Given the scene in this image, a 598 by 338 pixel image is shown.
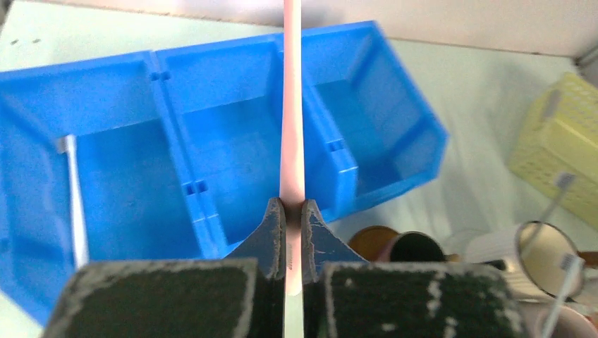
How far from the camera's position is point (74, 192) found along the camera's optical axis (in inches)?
14.06

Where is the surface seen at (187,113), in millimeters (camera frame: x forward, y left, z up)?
(441, 166, 82)

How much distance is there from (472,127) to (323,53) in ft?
1.047

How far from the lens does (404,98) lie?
0.421 meters

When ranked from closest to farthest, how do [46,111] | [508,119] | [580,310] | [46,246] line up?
[46,246] < [46,111] < [580,310] < [508,119]

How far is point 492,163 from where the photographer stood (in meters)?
0.532

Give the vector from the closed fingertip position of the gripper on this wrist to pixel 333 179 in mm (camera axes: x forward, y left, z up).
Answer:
(194, -38, 7)

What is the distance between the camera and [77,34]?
472 mm

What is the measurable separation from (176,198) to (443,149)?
1.144 feet

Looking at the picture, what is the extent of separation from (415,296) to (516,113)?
2.365ft

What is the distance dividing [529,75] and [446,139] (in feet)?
1.521

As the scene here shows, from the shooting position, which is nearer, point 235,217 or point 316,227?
point 316,227

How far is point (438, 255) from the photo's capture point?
316 mm

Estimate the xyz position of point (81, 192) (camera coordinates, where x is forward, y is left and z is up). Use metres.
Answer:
(0.365, 0.267, -0.028)

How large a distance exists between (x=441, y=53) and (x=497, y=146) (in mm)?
230

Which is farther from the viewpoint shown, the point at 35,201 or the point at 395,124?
the point at 395,124

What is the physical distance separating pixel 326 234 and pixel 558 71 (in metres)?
0.878

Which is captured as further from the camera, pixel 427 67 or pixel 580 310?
pixel 427 67

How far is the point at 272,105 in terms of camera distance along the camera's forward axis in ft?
1.549

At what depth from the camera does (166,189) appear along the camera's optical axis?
1.273 ft

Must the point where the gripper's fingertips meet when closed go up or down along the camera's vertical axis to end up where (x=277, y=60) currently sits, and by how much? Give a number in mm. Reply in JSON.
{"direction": "up", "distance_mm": 165}

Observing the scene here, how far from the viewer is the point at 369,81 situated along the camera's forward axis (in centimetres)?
47.9

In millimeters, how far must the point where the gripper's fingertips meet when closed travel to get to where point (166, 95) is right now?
253

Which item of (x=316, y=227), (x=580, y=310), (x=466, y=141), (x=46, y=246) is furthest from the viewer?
(x=466, y=141)

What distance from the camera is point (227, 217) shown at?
390 mm

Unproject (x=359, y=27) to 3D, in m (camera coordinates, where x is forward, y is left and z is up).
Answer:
(0.434, -0.083, 0.204)

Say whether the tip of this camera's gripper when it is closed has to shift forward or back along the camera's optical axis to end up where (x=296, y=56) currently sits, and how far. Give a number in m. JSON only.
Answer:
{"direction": "back", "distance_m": 0.022}
